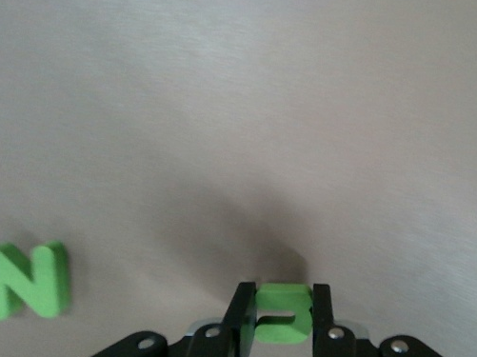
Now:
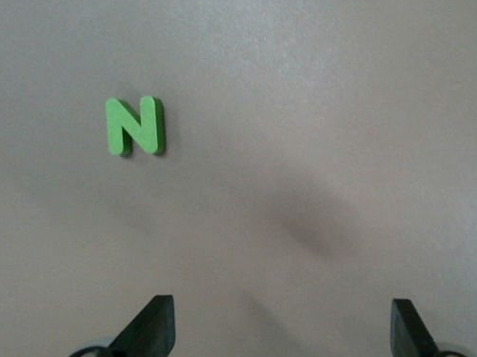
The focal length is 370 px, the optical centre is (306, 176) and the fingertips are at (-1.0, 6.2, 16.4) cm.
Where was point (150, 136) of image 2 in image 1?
[46, 295]
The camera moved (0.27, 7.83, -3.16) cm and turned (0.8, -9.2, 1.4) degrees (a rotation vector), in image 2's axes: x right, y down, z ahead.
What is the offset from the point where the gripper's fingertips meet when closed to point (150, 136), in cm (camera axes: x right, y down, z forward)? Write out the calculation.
Same point in image 1: (46, 295)
Lens distortion: small
Corrected for the turn = (46, 295) rotated by (-0.8, 9.2, -1.4) degrees = (128, 295)
Shift in y = 295 - 136 = 159 px
Pixels from centre = 295 - 176 = 119 px
Depth = (focal length × move down - pixels from centre × move ahead) / shift = (370 × 7.83 - 119 × (-3.16)) / 159 = (2897.1 - (-376.04)) / 159 = 3273.14 / 159 = 20.6 cm
Right of the camera = (x - centre x) × depth / focal length = (150 - 306) × 20.6 / 370 = -8.7 cm
Down from the camera = (y - centre y) × depth / focal length = (136 - 176) × 20.6 / 370 = -2.2 cm
From the fingertips = (right, down, depth) - fingertips = (-8.7, -2.2, 20.6) - (-1.0, 6.2, 16.4) = (-7.7, -8.4, 4.2) cm
Would the fingertips close on that exact spot? no
